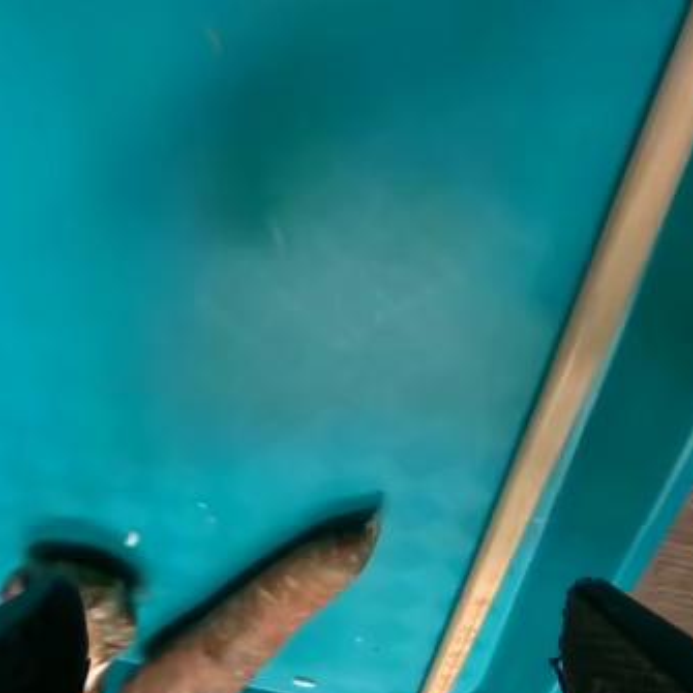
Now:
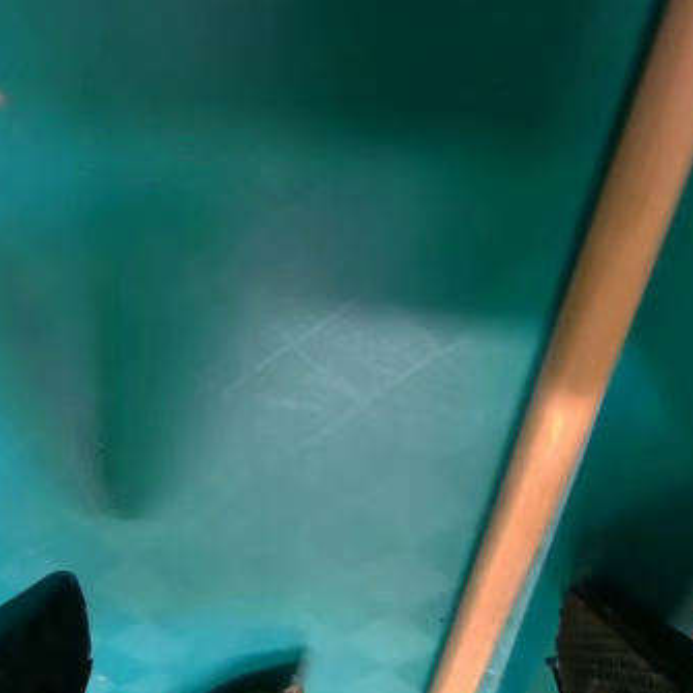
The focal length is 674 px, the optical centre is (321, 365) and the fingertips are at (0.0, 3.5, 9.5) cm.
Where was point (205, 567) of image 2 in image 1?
[299, 412]
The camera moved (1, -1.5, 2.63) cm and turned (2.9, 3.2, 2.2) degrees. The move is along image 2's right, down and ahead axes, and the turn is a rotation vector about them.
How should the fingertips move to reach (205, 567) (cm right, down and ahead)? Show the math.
In image 1: (299, 412)
Lens distortion: small
With the camera's turn undone = (299, 412) rotated by (-2.9, -3.2, -2.2) degrees = (264, 448)
Disparity in y = 448 - 567 = -119 px
Pixels from centre = 448 - 365 = 83 px
Depth = (focal length * move down - pixels from centre * move ahead) / disparity = (674 * (-1.5) - 83 * 2.63) / (-119) = (-1011 - 218.29) / (-119) = -1229.29 / (-119) = 10.3 cm
Right of the camera = (x - centre x) * depth / focal length = (205 - 321) * 10.3 / 674 = -1.8 cm
Down from the camera = (y - centre y) * depth / focal length = (567 - 365) * 10.3 / 674 = 3.1 cm
Offset = (right, down, depth) - fingertips = (-1.8, 3.1, 10.3) - (0.0, 3.5, 9.5) = (-1.8, -0.4, 0.8) cm
Between the fingers? maybe
